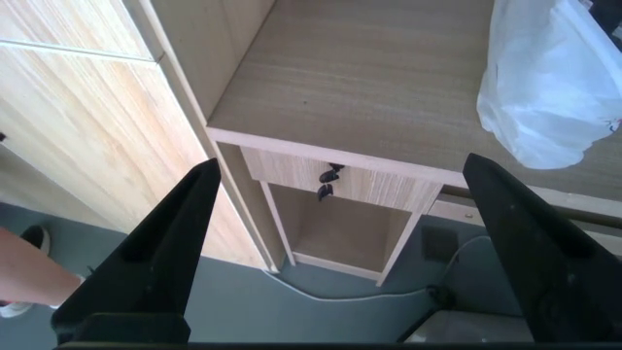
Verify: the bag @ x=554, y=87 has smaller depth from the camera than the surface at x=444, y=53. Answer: yes
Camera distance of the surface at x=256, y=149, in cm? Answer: 47
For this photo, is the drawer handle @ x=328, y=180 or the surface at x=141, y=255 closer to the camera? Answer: surface at x=141, y=255
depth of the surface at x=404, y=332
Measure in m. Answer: 0.94
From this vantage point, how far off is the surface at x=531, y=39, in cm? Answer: 32
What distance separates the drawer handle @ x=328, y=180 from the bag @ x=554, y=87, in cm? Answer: 27
